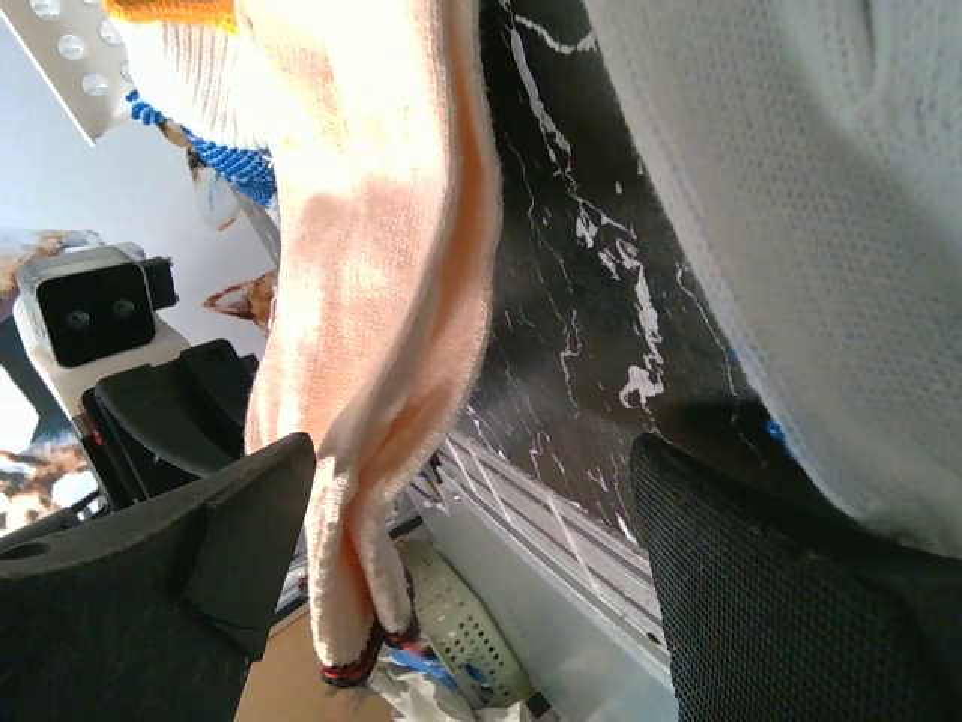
gap fingertips the white perforated plastic basket near (68, 36): 211 mm
